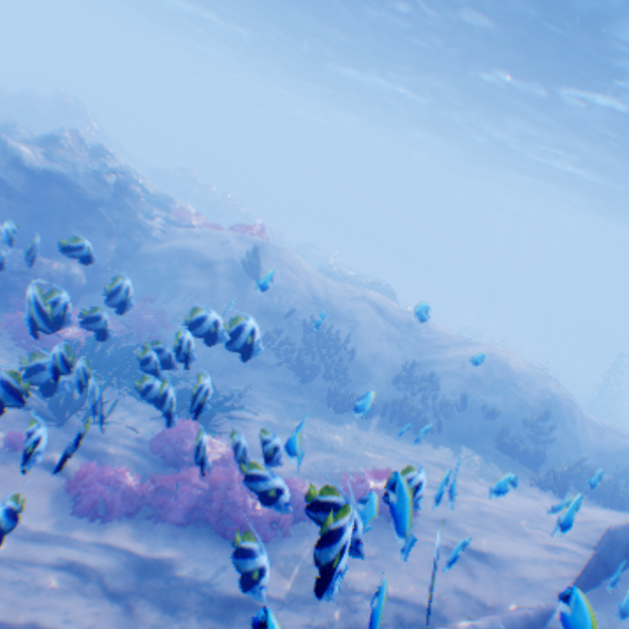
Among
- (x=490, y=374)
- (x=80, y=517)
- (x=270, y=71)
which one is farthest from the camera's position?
(x=270, y=71)

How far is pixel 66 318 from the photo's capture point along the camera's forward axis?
7.04 m

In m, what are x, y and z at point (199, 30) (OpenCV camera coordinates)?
(-8.50, -21.28, 44.47)

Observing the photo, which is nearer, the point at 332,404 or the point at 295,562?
the point at 295,562

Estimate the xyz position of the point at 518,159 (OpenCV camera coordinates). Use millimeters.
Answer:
(13818, -10307, 37729)

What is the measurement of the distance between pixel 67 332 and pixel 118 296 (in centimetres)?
536

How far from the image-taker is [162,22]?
48148mm

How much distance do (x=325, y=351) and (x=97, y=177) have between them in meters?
7.71

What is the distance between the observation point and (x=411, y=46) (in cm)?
2510

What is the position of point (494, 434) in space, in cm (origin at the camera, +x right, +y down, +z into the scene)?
(507, 340, 1539)

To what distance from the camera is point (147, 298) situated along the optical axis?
52.7 feet

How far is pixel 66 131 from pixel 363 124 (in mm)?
39942

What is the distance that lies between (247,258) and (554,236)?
69171mm

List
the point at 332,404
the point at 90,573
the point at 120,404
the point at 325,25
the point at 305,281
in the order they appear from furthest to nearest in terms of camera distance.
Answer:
the point at 325,25
the point at 305,281
the point at 332,404
the point at 120,404
the point at 90,573

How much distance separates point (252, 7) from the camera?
3093 cm

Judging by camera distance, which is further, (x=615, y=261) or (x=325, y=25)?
(x=615, y=261)

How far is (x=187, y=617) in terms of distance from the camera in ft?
23.1

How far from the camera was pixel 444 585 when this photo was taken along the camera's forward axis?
26.4ft

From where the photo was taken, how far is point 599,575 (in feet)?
26.7

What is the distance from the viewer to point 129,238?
17.2m

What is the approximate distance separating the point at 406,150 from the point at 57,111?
112ft

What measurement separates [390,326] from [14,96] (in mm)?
28245

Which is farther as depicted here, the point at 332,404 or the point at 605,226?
the point at 605,226
